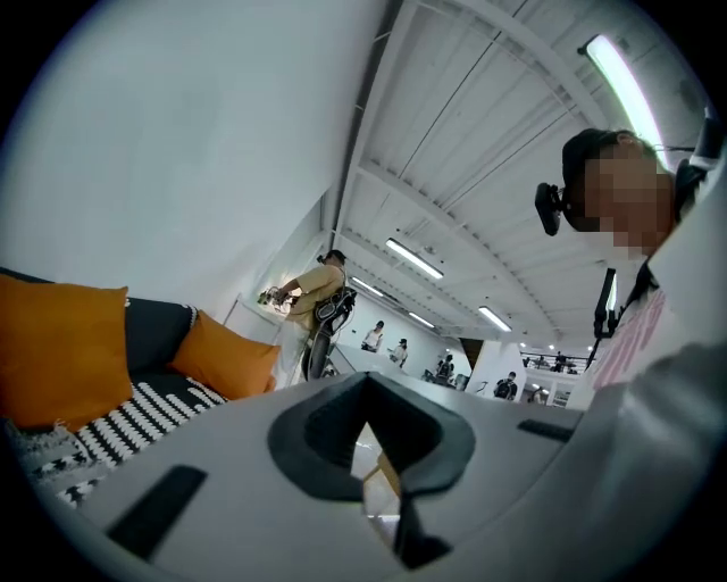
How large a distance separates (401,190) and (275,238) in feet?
4.893

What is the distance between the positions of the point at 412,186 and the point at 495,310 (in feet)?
10.910

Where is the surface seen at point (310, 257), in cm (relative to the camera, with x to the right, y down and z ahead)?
(-96.2, -55.2, 313.2)

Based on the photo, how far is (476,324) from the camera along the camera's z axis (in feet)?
13.228

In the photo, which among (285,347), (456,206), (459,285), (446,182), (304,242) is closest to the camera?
(285,347)

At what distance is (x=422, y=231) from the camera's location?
2493mm

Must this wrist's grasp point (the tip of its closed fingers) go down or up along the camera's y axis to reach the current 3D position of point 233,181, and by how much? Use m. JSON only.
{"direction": "up", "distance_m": 0.525}

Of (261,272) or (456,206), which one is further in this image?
(456,206)

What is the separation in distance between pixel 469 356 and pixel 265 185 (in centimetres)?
619.2

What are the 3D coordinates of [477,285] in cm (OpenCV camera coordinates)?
(227.2, -1.3, 296.1)

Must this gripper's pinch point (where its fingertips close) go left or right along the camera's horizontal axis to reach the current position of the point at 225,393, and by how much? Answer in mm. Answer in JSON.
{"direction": "left", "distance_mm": 636}

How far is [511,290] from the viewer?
2.502m

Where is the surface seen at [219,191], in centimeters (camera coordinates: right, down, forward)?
(-60.3, -40.6, 54.5)

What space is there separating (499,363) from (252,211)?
18.642ft

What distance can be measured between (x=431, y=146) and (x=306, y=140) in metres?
1.179

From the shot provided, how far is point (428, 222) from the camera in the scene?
88.39 inches

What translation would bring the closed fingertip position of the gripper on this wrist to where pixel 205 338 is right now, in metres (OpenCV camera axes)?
(-0.773, 0.200, 0.532)

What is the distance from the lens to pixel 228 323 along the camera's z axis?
4.043ft

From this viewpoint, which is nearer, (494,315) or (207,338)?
(207,338)

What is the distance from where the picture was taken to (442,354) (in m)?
5.293

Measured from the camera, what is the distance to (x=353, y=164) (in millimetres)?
1679

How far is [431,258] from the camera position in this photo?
3017 millimetres

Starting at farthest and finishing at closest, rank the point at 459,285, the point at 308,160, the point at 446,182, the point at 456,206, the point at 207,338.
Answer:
the point at 459,285 > the point at 456,206 > the point at 446,182 > the point at 308,160 > the point at 207,338

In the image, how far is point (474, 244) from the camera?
2023 millimetres

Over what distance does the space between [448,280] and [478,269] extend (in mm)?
818

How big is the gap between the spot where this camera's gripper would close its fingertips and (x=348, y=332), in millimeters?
5097
